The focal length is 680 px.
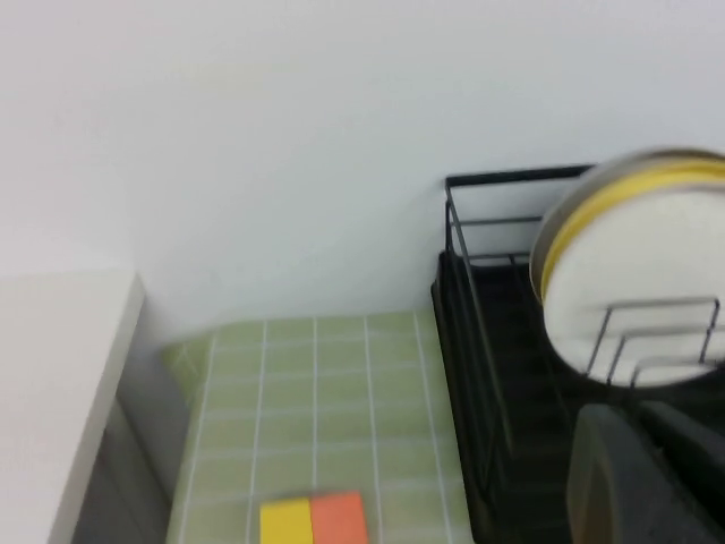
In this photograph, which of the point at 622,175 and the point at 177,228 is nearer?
the point at 622,175

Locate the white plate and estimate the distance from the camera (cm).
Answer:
(646,283), 53.0 cm

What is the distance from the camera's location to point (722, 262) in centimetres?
52.1

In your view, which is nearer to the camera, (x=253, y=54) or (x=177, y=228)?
(x=253, y=54)

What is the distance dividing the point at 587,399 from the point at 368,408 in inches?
7.26

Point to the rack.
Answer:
(476,340)

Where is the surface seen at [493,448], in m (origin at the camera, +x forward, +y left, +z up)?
(0.462, -0.091, -0.112)

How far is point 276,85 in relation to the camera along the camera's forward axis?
0.551 meters

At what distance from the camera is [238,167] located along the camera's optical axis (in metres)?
0.601

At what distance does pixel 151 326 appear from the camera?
731 mm

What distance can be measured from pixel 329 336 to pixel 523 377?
19.9 centimetres

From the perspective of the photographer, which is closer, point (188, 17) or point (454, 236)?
point (188, 17)

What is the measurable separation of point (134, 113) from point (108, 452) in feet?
1.348

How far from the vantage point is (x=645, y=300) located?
538mm

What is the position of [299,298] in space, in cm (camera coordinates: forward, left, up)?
(70.4, 6.1, -1.8)

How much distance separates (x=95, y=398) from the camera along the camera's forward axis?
0.594 m

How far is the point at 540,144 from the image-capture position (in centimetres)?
58.7

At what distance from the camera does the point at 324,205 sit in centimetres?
62.7

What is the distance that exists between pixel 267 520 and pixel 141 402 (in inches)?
14.96
